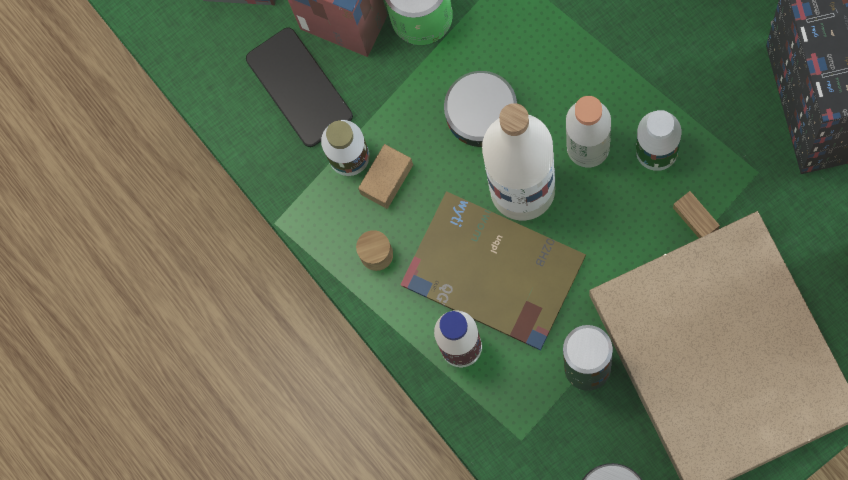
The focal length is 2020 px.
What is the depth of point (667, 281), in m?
2.281
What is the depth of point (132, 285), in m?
3.078
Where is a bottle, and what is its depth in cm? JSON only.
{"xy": [588, 132], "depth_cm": 223.4}
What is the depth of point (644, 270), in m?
2.286
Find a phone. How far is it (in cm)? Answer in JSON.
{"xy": [298, 85], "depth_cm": 239.7}
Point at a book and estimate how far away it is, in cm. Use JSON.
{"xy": [493, 270], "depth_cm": 232.8}
